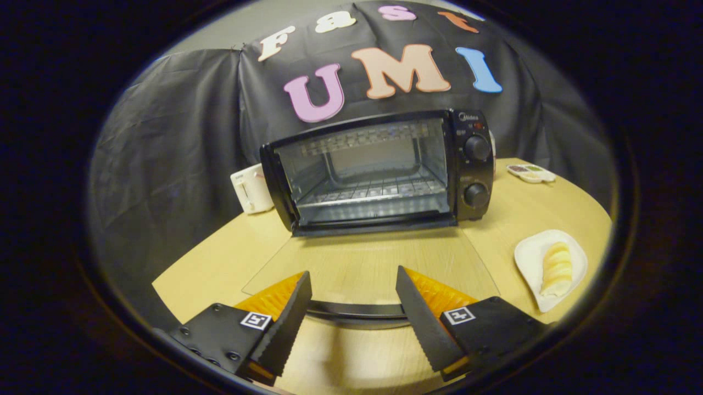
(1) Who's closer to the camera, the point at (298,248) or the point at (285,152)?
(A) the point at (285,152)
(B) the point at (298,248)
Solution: A
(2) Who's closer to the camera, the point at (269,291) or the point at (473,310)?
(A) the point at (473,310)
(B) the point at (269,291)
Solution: A
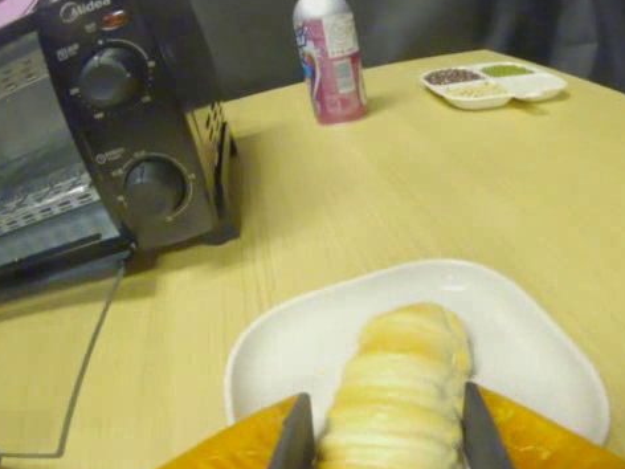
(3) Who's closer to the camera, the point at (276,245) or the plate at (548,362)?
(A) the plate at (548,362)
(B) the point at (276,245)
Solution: A
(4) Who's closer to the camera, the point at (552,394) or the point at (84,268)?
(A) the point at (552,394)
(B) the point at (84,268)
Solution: A
